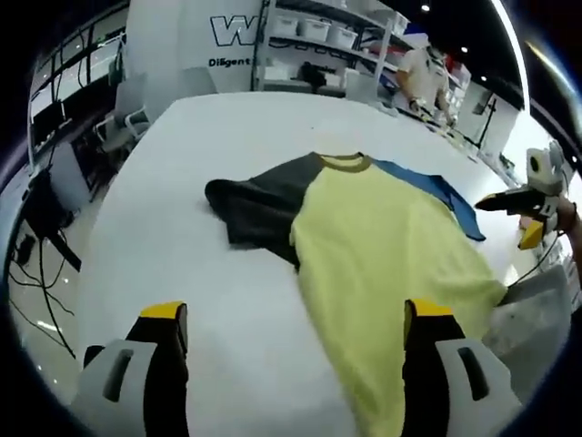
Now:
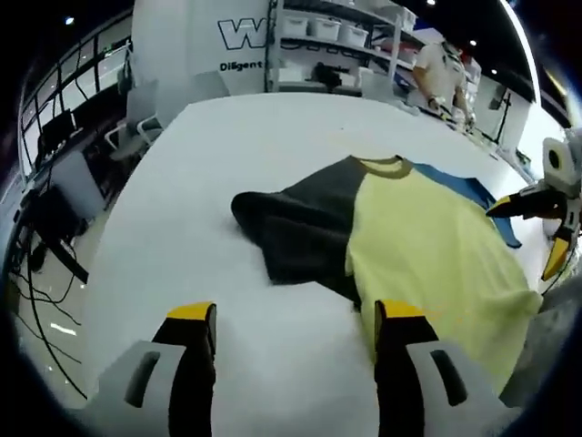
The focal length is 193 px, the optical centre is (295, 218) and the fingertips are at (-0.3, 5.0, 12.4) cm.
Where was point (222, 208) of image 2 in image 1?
[197, 193]
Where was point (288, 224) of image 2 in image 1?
[248, 204]
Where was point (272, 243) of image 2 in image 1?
[234, 219]
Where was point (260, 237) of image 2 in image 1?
[226, 214]
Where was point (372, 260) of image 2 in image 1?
[316, 236]
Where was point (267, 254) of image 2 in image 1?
[230, 227]
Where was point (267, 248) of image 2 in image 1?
[230, 223]
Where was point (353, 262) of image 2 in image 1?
[295, 235]
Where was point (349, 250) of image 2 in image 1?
[294, 226]
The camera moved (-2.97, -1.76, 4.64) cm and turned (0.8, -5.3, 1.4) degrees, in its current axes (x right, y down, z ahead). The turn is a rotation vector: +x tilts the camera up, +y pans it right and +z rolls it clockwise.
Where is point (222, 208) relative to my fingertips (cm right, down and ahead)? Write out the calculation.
Same point in image 1: (197, 193)
Lens distortion: small
With the camera's turn undone = (197, 193) rotated by (-0.8, 5.3, -1.4) degrees = (218, 199)
Parallax in y = 199 - 208 = -9 px, too small to triangulate
Depth by eye: about 22.0 cm
Right of the camera: about -8.8 cm
Down from the camera: about -1.1 cm
Offset = (right, down, depth) - fingertips = (-8.8, -1.1, 22.0) - (-0.3, 5.0, 12.4) = (-8.5, -6.1, 9.6) cm
Between the fingers? no
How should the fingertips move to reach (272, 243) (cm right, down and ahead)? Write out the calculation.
Same point in image 1: (234, 219)
Lens distortion: small
With the camera's turn undone = (234, 219) rotated by (-0.8, 5.3, -1.4) degrees = (253, 223)
Parallax in y = 223 - 243 = -20 px
Pixels from centre = 223 - 218 = 5 px
Depth = (focal length * move down - pixels from centre * move ahead) / parallax = (193 * (-1.76) - 5 * 4.64) / (-20) = (-339.68 - 23.2) / (-20) = -362.88 / (-20) = 18.1 cm
Right of the camera = (x - centre x) * depth / focal length = (272 - 295) * 18.1 / 193 = -2.2 cm
Down from the camera = (y - centre y) * depth / focal length = (243 - 218) * 18.1 / 193 = 2.3 cm
Offset = (right, down, depth) - fingertips = (-2.2, 2.3, 18.1) - (-0.3, 5.0, 12.4) = (-1.9, -2.7, 5.7) cm
Between the fingers? no
